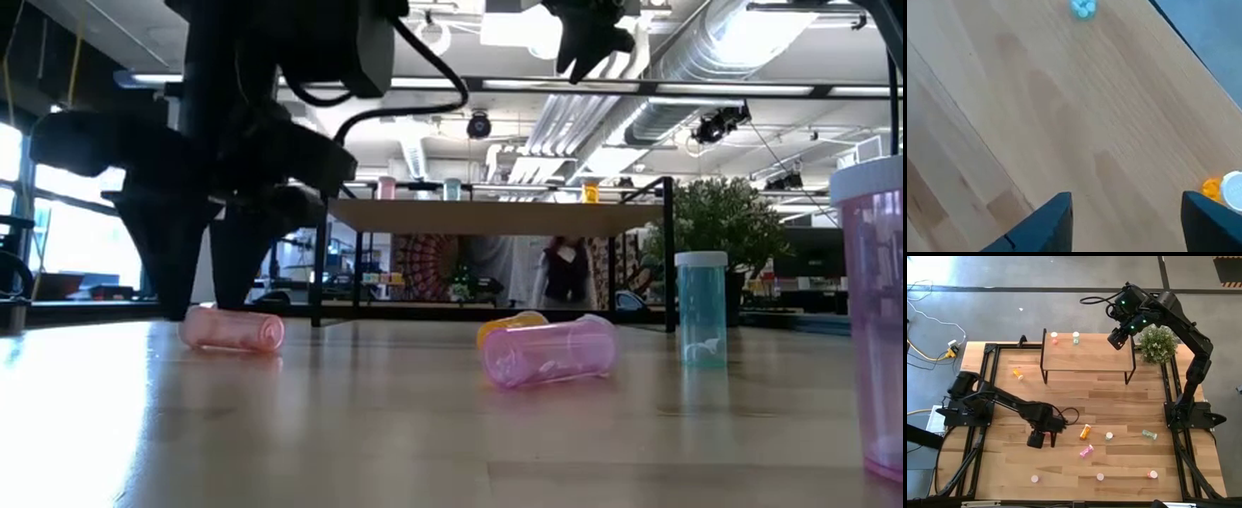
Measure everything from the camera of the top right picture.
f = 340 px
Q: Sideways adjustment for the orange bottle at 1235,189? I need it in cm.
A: Right by 8.4 cm
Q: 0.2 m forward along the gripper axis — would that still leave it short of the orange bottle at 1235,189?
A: Nope
